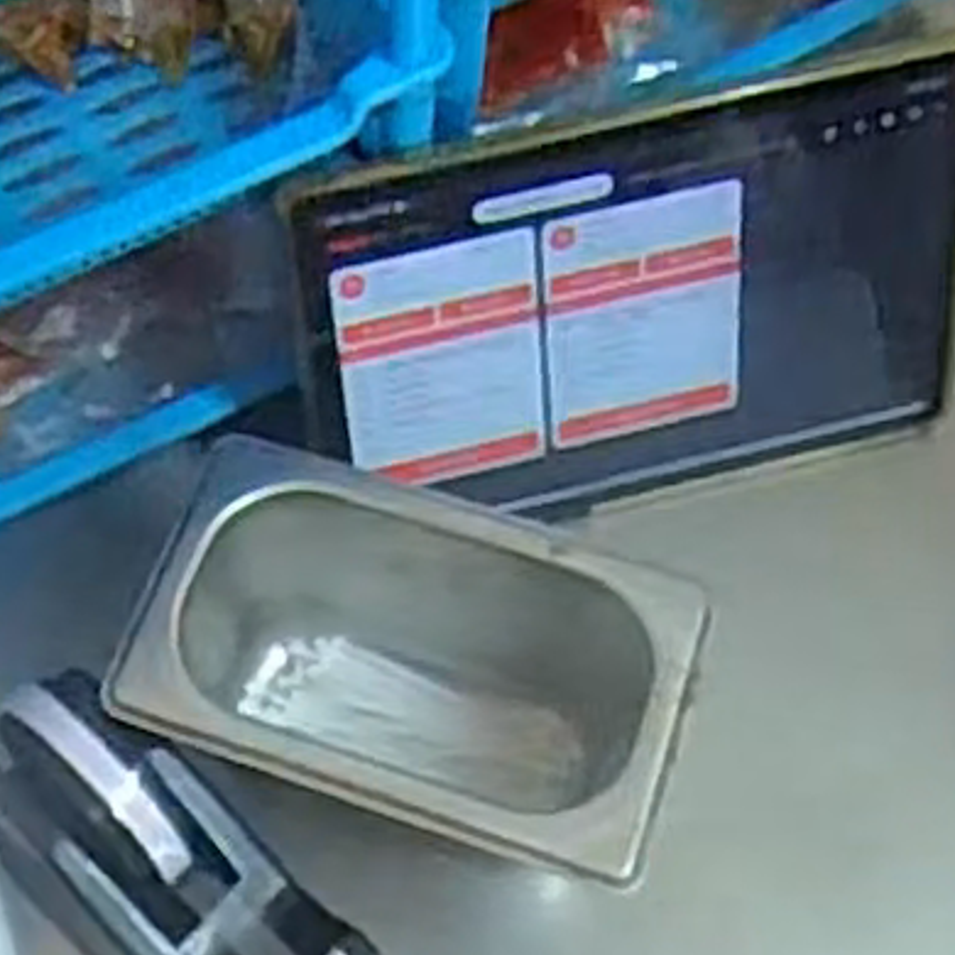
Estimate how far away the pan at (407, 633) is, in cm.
60.5
